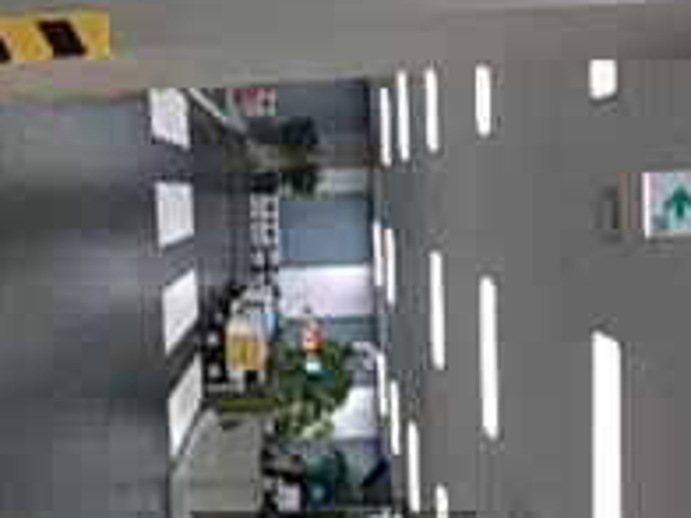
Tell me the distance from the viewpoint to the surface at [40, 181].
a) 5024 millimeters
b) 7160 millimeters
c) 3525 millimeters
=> c
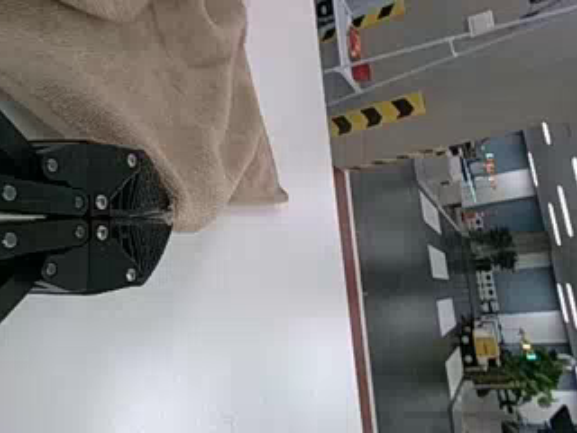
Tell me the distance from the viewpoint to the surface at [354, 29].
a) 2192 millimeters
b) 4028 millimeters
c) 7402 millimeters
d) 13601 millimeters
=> a
